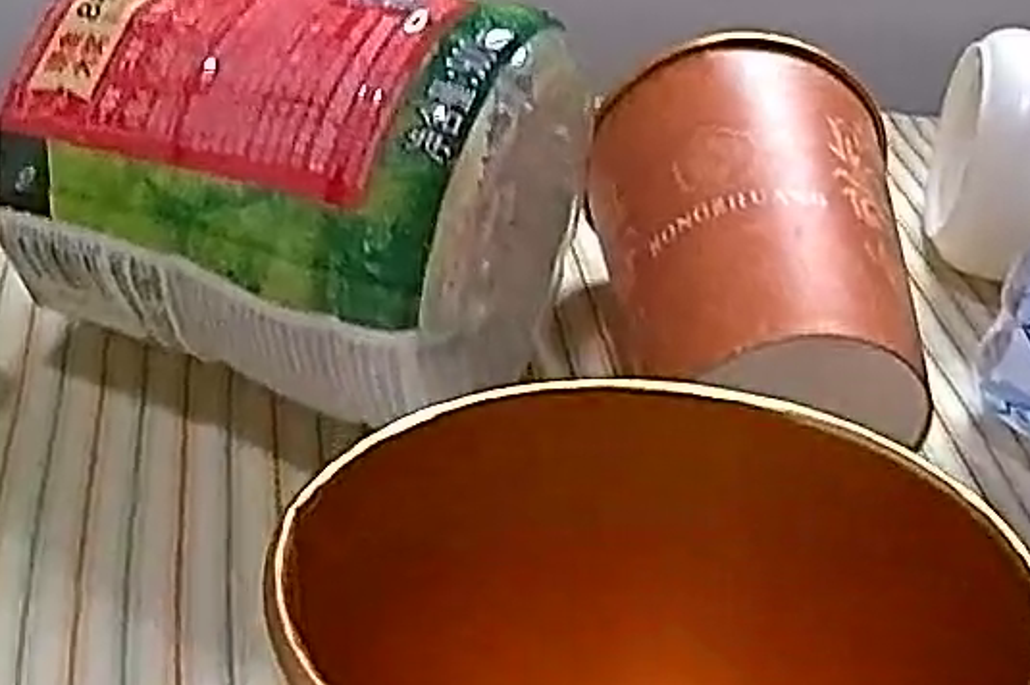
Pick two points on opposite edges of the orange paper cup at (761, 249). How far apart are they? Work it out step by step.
True size ≈ 5.6 cm
Edge pixels: (608, 275), (893, 227)
Size in the image = √((893 − 608)² + (275 − 227)²) = 289 px
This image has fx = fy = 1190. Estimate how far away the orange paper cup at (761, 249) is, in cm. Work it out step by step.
Distance = focal length × true size / size in the image = 1190 × 5.6 / 289 = 23.1 cm
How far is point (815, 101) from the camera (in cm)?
23.1
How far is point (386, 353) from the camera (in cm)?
18.7
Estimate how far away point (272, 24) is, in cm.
18.4
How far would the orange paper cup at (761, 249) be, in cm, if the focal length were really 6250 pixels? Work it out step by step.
Distance = focal length × true size / size in the image = 6250 × 5.6 / 289 = 121.1 cm
